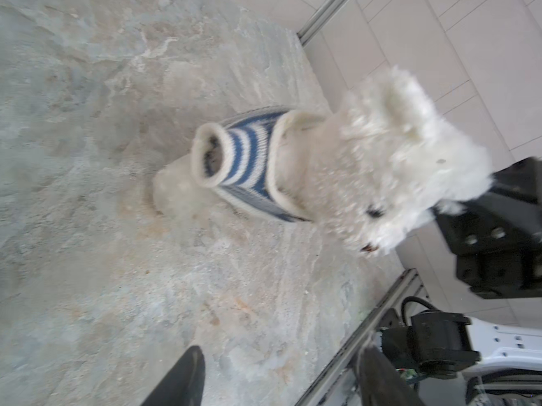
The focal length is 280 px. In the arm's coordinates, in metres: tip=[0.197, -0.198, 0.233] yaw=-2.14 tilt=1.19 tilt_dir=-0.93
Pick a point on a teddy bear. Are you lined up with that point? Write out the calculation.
Teddy bear: pixel (382, 160)
Spot straight below the gripper: (101, 385)
Gap right in the picture ≈ 0.057 m
Gap up in the picture ≈ 0.098 m
Picture right, in the arm's axes = (cos(yaw), sin(yaw)) = (cos(-2.14), sin(-2.14)) = (-0.539, -0.842)
Picture up, in the arm's axes = (-sin(yaw), cos(yaw)) = (0.842, -0.539)
Move = gap right × picture right + gap up × picture up = 0.057 × (-0.539, -0.842) + 0.098 × (0.842, -0.539) = (0.052, -0.101) m
New position = tip + move = (0.197, -0.198) + (0.052, -0.101) = (0.249, -0.299) m
Distance to move = √(0.052² + (-0.101)²) = 0.114 m
Lined up (within 0.02 m)? 0.114 ≥ 0.02, so no
